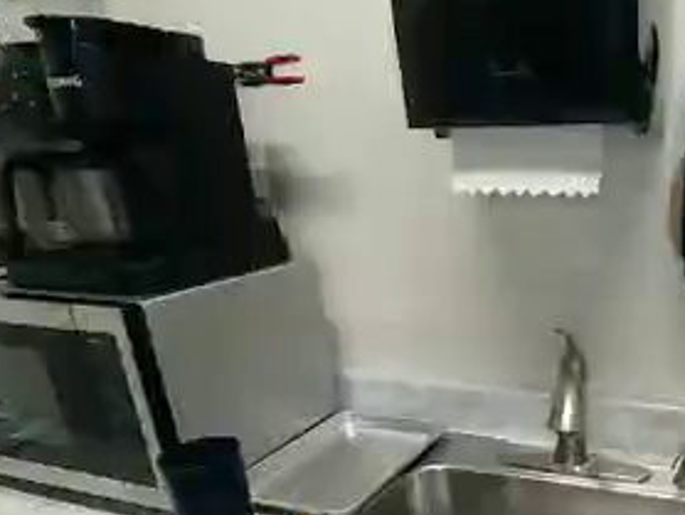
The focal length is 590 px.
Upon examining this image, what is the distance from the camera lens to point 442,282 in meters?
1.04

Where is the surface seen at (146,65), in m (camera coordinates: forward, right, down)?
(0.908, -0.221, -0.223)

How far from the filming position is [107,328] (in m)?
0.83

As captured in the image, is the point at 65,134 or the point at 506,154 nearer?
the point at 506,154

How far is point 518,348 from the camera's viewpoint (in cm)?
97.8

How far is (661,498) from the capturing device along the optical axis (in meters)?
0.71

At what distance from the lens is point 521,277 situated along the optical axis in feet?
3.14

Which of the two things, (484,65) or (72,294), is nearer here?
(484,65)

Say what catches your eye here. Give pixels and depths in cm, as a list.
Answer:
- black coffee maker (124, 141): 93.6 cm
- shallow metal tray (343, 462): 99.3 cm
- black cup (210, 496): 69.2 cm
- microwave (28, 393): 96.2 cm
- faucet (575, 402): 81.4 cm

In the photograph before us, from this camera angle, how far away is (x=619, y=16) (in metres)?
0.62

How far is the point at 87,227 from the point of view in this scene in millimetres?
1029

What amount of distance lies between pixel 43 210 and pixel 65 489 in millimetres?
421

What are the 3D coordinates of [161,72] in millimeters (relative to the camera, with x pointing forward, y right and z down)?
(928, -210, -221)

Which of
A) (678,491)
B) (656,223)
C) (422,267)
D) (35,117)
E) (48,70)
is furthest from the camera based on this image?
(422,267)

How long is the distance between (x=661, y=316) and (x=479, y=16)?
1.595 feet

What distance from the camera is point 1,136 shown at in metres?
1.07

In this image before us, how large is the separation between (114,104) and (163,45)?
0.11m

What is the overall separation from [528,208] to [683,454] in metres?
0.47
